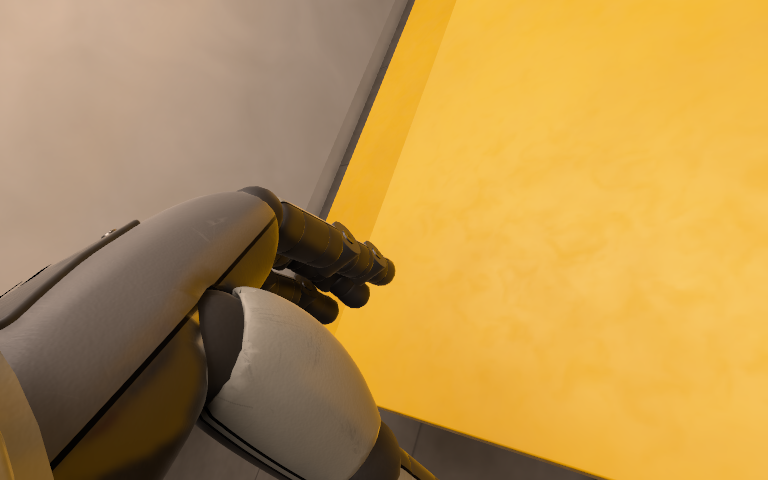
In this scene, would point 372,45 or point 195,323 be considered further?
point 372,45

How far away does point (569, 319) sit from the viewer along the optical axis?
380 millimetres

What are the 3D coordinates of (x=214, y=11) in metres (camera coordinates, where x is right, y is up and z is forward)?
(-0.638, 0.860, 1.795)

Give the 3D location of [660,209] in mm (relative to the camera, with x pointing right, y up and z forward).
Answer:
(218, 24, 376)

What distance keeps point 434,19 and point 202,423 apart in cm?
143.7

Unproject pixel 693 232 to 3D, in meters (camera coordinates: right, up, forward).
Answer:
(0.229, 0.006, 0.353)

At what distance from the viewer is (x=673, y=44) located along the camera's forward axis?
1.451ft

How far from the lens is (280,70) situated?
2006 mm

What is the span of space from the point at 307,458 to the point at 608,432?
0.31 metres

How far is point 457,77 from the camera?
2.070 feet

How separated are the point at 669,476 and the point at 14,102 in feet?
5.60

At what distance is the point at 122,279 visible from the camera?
0.219 ft

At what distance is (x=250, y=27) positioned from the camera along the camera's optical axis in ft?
6.25

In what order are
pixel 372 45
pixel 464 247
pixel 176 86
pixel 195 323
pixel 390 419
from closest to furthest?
pixel 195 323 → pixel 464 247 → pixel 390 419 → pixel 176 86 → pixel 372 45

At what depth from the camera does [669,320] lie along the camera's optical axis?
1.098 ft

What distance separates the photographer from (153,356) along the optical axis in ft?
0.20

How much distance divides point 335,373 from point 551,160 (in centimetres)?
43.5

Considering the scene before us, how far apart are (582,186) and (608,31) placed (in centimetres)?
19.3

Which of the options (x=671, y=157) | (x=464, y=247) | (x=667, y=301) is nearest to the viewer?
(x=667, y=301)

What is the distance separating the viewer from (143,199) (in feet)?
5.26

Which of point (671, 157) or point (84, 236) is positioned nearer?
point (671, 157)

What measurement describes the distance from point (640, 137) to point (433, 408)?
0.30 metres

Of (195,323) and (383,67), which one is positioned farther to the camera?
(383,67)
